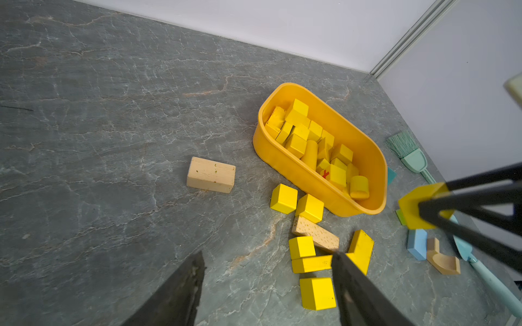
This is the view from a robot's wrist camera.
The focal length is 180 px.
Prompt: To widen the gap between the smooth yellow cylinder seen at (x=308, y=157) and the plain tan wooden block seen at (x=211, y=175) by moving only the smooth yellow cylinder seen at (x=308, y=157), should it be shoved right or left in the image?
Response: right

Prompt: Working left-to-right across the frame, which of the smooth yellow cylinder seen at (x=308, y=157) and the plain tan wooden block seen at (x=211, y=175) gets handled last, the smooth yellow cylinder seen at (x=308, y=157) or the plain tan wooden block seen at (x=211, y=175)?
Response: the smooth yellow cylinder

